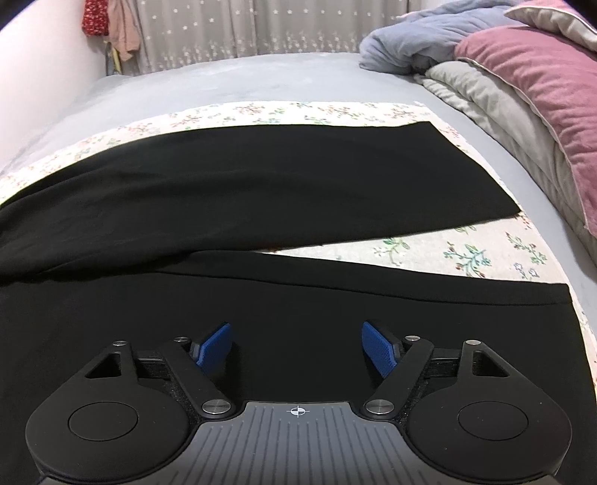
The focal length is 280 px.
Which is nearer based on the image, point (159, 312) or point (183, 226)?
point (159, 312)

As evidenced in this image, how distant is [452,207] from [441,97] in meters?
0.455

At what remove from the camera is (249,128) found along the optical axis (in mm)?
340

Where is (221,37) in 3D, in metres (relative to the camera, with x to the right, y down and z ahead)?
(-0.558, -1.566, 1.453)

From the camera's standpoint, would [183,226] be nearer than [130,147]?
Yes

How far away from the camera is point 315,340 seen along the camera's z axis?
15.1cm

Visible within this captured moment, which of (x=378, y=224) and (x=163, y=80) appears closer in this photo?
(x=378, y=224)

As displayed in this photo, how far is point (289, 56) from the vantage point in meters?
0.853

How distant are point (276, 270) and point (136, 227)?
0.139m

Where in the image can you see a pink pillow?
[540,86]

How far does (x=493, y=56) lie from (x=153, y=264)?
0.588 meters

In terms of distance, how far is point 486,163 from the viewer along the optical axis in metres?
0.297

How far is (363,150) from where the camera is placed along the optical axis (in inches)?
11.67

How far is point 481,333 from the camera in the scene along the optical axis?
146mm

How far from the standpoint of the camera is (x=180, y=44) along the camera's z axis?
1466mm

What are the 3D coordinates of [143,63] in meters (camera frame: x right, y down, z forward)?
(-1.235, -1.538, 1.526)

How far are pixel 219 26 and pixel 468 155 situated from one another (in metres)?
2.004

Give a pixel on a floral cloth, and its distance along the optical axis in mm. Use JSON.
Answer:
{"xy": [485, 257], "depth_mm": 195}

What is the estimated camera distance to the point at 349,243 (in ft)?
0.669
